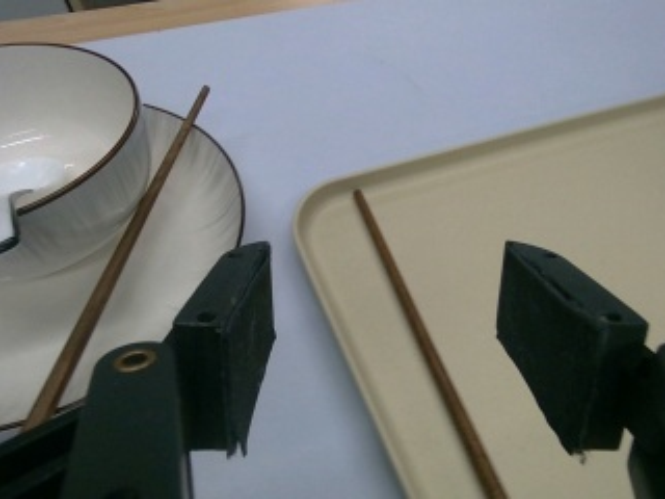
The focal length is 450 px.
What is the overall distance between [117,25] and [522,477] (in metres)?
0.43

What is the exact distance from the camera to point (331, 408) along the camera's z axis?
0.613 feet

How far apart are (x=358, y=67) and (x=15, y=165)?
0.752 feet

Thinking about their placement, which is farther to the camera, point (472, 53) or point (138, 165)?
point (472, 53)

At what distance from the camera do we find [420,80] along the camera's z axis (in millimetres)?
329

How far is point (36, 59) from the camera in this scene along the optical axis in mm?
207

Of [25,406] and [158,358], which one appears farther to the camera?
[25,406]

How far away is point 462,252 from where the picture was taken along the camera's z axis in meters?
0.23

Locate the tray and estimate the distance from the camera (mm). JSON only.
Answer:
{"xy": [626, 208], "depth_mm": 259}

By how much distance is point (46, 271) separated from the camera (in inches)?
7.07

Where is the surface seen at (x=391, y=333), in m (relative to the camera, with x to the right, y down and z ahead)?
(0.027, 0.038, 0.205)

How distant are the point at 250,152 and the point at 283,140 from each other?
0.91 inches

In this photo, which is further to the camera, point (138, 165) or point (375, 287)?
point (375, 287)

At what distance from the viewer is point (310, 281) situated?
223 millimetres

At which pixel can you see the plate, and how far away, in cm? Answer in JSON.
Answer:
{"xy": [200, 227], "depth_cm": 22.7}

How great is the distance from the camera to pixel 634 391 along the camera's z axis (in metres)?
0.07

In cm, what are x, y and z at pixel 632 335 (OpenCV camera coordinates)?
(4.6, 1.3, 6.8)

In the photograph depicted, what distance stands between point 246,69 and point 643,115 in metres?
0.28

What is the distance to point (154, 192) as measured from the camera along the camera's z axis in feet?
0.68
